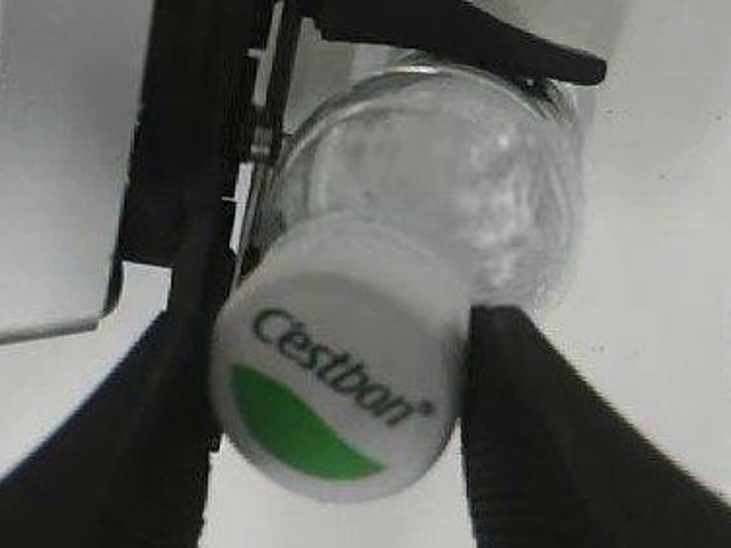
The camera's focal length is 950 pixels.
<question>After mirroring the image top-to-bottom, which would appear higher, the white cap at (339, 342) or the bottle at (420, 201)?
A) the white cap B) the bottle</question>
<answer>A) the white cap</answer>
<question>For an observer way out past the white cap at (339, 342) and the bottle at (420, 201), facing the camera, which would be the background object, the bottle at (420, 201) or the white cap at (339, 342)?
A) the white cap B) the bottle</question>
<answer>A) the white cap</answer>
<question>Suppose a cable pulls the bottle at (420, 201) and the white cap at (339, 342) toward the lens at the same speed. Does the bottle at (420, 201) arrive first?
A) no B) yes</question>
<answer>A) no</answer>
